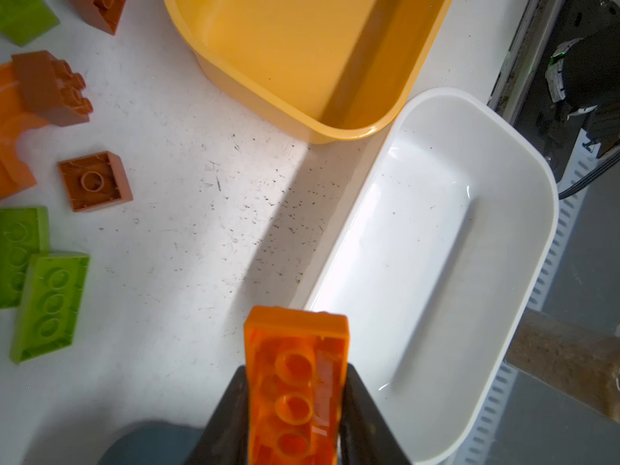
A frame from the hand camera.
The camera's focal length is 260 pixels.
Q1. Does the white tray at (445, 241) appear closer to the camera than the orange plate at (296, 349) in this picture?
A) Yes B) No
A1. B) No

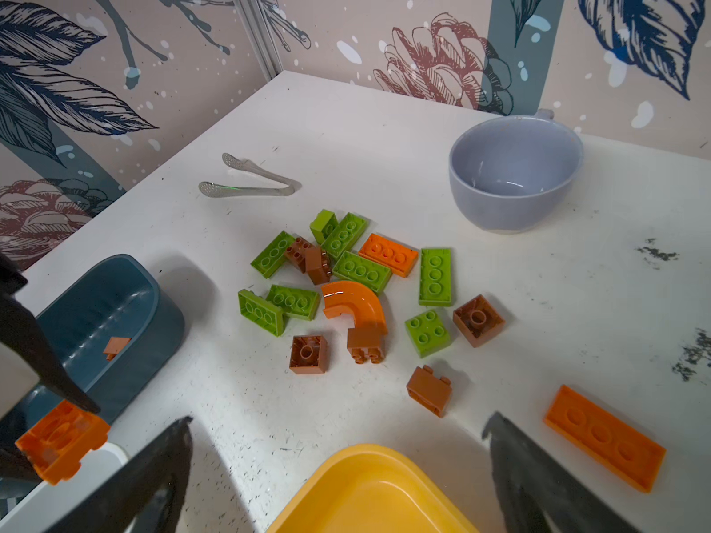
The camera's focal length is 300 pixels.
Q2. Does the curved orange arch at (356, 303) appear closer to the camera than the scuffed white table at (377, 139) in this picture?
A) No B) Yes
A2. B) Yes

